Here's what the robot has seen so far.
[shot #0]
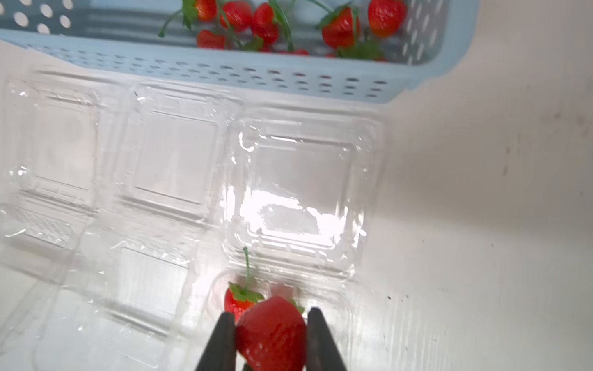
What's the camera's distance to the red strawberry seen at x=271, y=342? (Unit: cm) 8.5
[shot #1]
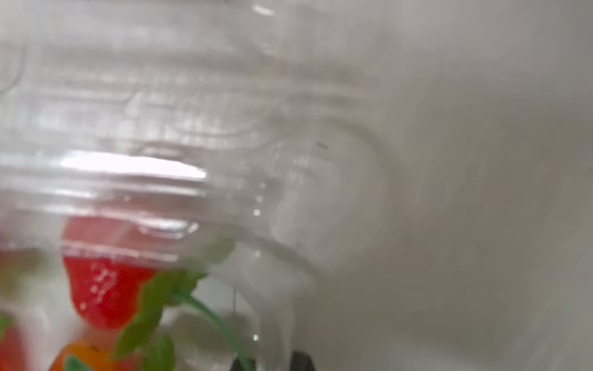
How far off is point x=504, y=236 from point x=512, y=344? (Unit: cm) 2.5
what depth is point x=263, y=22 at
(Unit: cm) 8.0
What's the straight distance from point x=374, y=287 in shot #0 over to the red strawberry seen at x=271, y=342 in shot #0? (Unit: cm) 14.4
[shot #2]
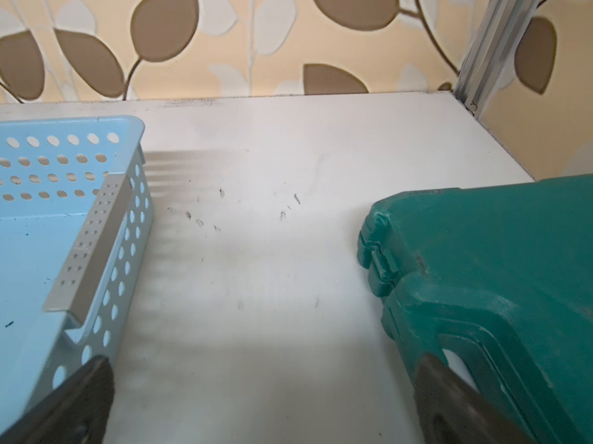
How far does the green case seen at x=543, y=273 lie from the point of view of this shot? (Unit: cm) 17.7
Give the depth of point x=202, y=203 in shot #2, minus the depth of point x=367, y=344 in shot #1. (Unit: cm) 16.2
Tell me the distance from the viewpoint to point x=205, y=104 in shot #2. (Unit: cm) 41.0
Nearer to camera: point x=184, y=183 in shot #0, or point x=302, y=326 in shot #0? point x=302, y=326 in shot #0
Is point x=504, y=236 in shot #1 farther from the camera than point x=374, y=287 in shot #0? No.
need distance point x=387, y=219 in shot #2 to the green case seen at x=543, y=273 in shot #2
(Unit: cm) 7.7
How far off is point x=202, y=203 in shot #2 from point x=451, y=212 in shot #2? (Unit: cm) 19.2
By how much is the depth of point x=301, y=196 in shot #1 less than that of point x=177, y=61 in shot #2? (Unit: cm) 30.9
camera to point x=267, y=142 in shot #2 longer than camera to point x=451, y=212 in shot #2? Yes.
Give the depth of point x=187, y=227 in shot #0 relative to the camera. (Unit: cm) 22.1
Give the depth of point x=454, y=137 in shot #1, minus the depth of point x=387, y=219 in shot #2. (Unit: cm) -10.9
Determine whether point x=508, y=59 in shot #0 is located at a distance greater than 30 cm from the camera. No.
